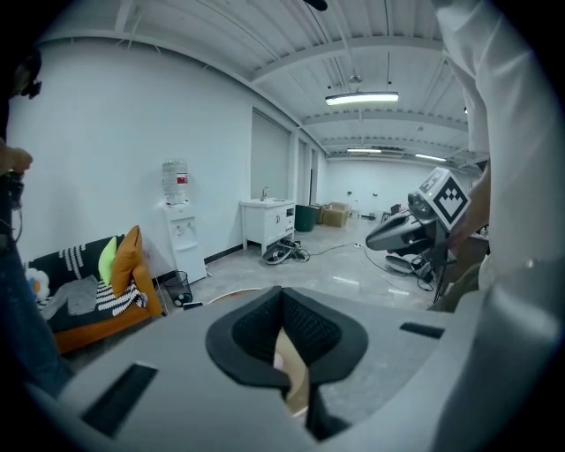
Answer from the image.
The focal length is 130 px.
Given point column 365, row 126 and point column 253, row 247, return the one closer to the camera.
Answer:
point column 253, row 247
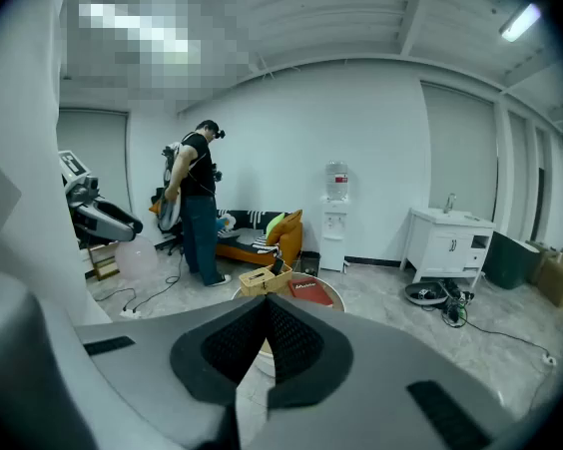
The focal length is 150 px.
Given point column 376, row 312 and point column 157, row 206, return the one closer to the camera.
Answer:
point column 376, row 312
